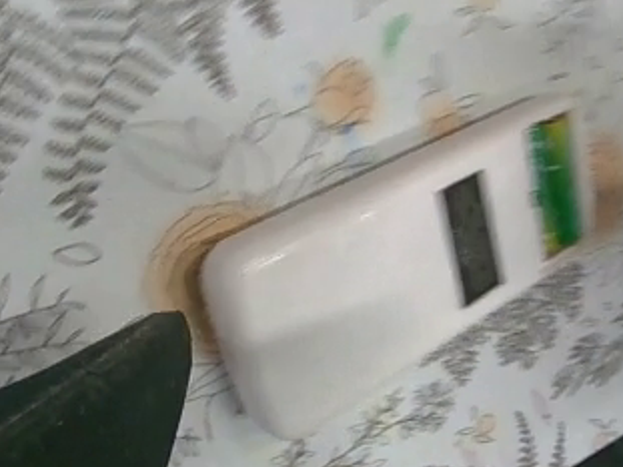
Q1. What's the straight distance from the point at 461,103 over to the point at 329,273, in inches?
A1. ~2.9 inches

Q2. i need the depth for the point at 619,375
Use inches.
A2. That's 12.0 inches.

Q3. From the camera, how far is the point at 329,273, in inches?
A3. 7.5 inches.

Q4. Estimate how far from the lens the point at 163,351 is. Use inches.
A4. 5.6 inches.

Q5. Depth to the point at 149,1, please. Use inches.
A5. 6.9 inches, roughly.

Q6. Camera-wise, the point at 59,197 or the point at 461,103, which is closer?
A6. The point at 59,197 is closest.

